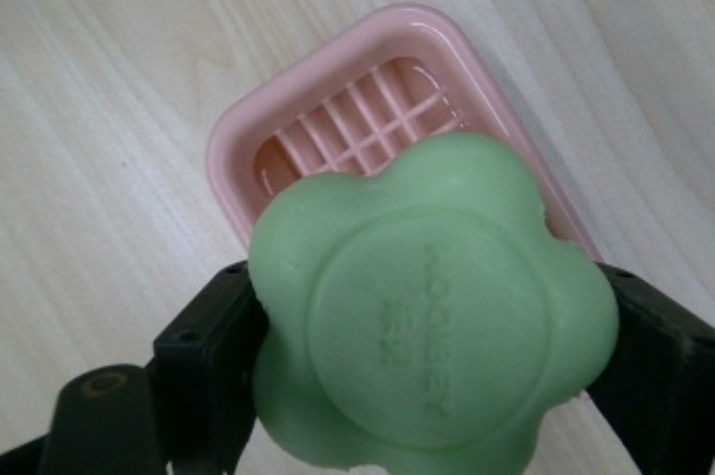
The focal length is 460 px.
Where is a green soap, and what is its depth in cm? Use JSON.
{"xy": [442, 312], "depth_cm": 6.9}
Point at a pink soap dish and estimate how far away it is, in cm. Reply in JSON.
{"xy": [394, 87], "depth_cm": 14.2}
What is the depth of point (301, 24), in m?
0.161
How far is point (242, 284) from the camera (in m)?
0.082
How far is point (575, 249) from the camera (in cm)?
7.7
